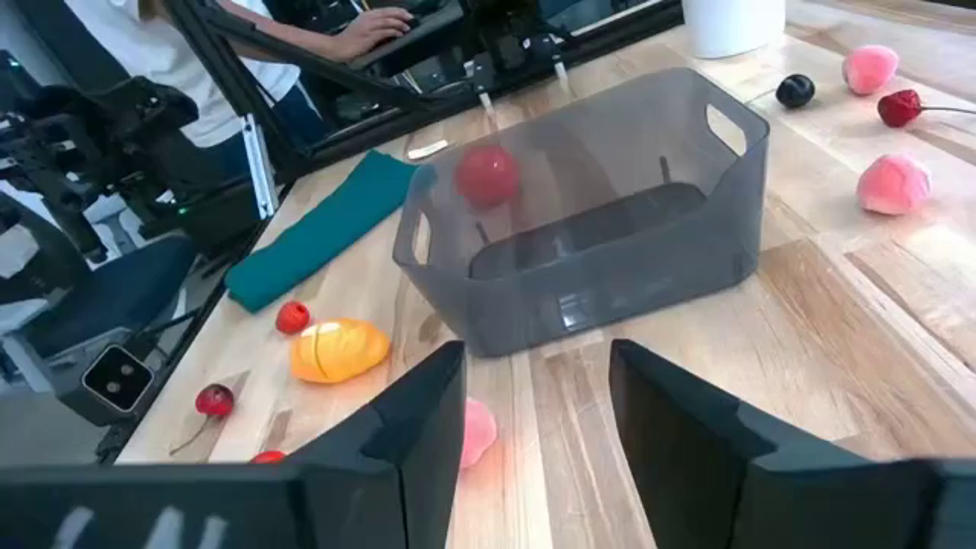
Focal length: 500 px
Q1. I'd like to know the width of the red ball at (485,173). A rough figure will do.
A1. 49 mm.

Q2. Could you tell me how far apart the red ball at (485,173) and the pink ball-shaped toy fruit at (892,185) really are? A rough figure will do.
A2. 247 mm.

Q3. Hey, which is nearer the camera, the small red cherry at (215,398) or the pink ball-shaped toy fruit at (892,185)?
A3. The pink ball-shaped toy fruit.

